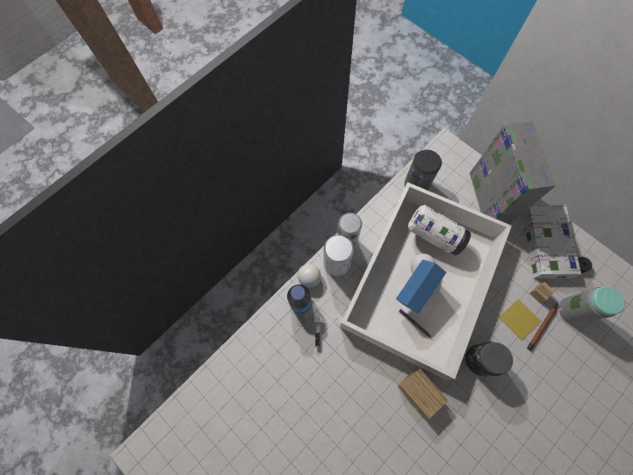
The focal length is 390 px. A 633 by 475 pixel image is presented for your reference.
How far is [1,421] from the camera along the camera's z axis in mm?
1464

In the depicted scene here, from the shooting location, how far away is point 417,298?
0.846 meters

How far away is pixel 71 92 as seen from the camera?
1.989 meters

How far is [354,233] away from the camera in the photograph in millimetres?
861

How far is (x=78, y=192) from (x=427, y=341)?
80.8cm

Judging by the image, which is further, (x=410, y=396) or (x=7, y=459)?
(x=7, y=459)

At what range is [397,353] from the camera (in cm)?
86.5

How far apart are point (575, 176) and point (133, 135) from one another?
124.5 cm

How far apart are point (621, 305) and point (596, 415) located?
255 mm

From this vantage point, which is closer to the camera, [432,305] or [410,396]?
[410,396]

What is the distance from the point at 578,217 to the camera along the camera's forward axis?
133.1 centimetres

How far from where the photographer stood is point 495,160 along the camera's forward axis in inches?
35.81

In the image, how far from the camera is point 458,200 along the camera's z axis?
1028 mm

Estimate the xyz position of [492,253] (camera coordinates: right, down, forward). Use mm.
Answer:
(417, 38, 932)

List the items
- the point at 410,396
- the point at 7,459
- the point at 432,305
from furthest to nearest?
the point at 7,459 → the point at 432,305 → the point at 410,396

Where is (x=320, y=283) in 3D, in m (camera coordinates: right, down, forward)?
(0.008, 0.113, 0.958)

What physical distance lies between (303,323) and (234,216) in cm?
55.7

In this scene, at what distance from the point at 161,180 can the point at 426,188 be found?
0.648m

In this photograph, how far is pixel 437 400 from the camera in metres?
0.816

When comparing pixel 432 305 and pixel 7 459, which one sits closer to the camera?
pixel 432 305

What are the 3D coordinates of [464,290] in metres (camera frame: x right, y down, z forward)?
(0.357, 0.128, 0.944)

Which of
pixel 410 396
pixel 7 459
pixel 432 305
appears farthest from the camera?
pixel 7 459

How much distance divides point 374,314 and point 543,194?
1.467 ft
